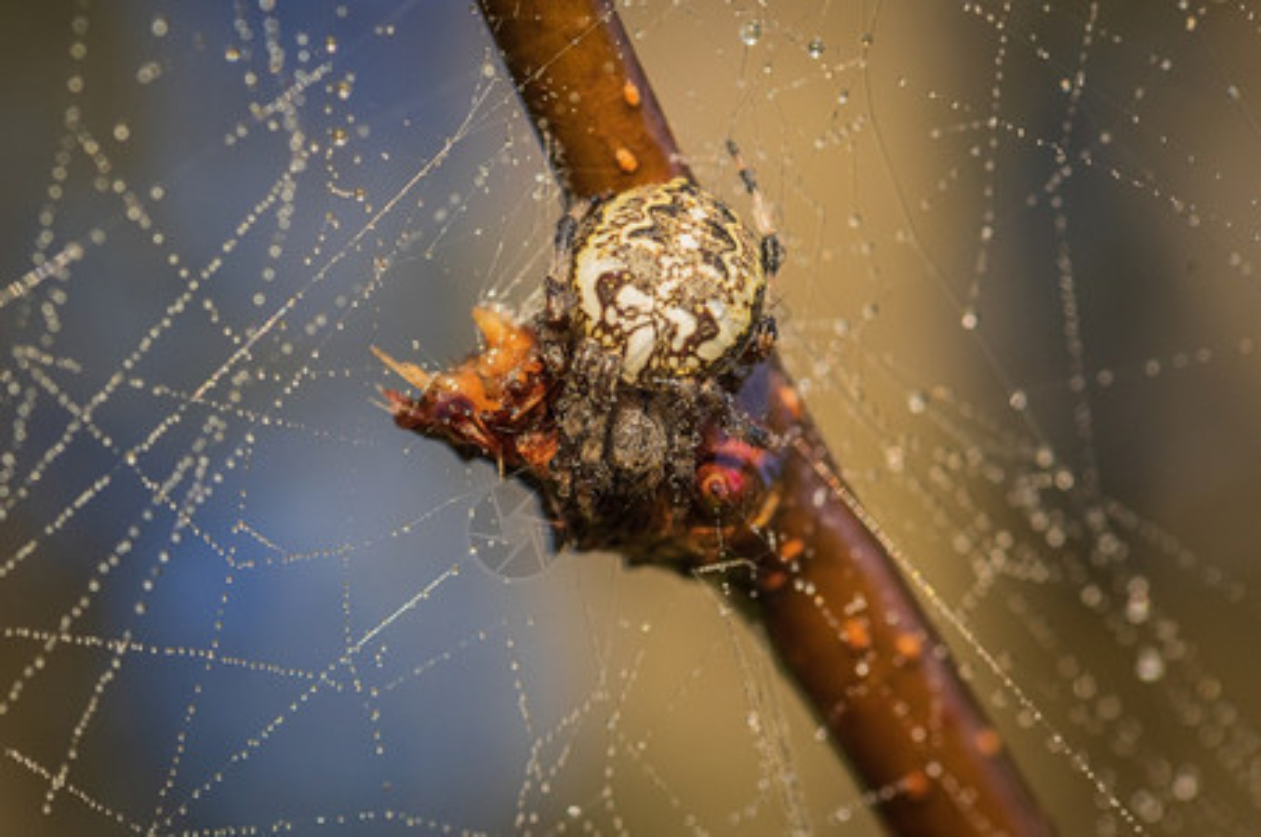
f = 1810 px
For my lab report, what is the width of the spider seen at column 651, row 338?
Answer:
0.8 cm
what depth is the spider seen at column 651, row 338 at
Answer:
The spider seen at column 651, row 338 sits about 6.2 cm away.
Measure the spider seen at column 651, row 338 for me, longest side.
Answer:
around 1.4 cm
